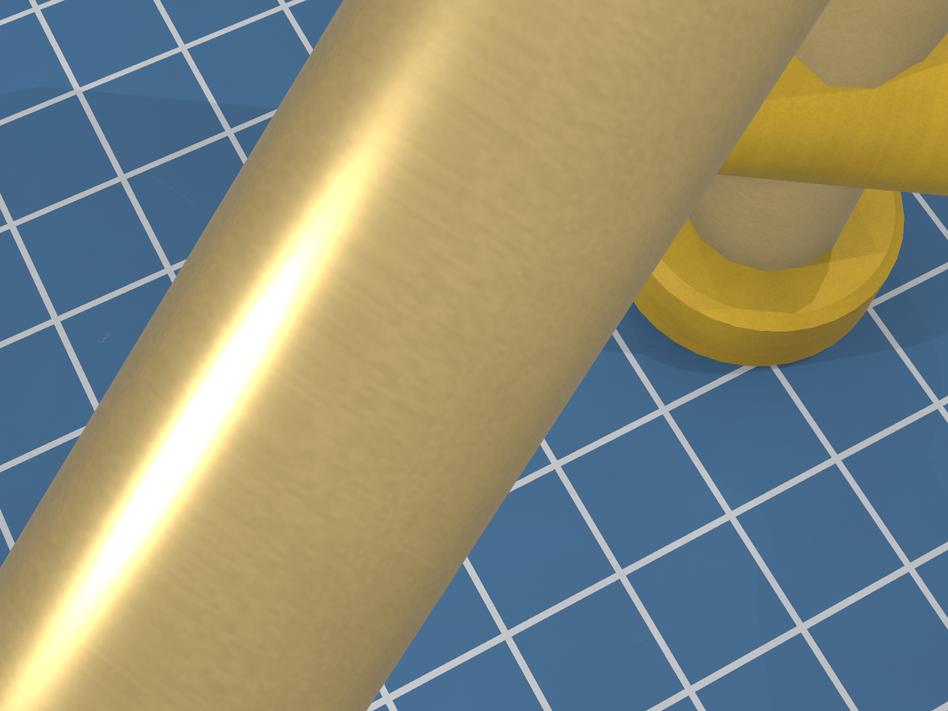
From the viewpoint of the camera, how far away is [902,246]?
492mm

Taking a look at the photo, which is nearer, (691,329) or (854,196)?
(854,196)

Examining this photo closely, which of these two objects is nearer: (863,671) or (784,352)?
(863,671)

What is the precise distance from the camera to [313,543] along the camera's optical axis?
0.172 meters

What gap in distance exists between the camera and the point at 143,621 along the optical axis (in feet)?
0.568

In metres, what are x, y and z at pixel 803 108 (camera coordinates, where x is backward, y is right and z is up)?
(-0.360, 0.083, 0.063)

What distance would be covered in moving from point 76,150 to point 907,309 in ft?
0.960

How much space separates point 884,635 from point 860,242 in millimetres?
123

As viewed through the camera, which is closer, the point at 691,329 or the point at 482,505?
the point at 482,505

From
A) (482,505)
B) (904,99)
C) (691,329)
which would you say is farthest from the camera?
(691,329)

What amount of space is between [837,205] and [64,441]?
0.822ft

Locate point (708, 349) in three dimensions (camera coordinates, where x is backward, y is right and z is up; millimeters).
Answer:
(-464, 76, 2)

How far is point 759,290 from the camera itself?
1.458 feet

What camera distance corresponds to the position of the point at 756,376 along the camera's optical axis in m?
0.471

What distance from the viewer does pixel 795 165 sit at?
1.236 feet

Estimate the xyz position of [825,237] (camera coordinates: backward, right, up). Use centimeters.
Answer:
(-43.5, 10.7, 3.6)

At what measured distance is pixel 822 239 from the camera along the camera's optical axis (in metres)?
0.435

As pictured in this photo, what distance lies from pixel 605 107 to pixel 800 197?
253 millimetres

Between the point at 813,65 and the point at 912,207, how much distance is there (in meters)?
0.161

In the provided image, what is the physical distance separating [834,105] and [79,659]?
252 mm

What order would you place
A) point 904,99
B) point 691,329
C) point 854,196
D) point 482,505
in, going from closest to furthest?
1. point 482,505
2. point 904,99
3. point 854,196
4. point 691,329

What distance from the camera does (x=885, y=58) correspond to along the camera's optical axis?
1.134 ft

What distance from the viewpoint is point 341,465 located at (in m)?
0.170
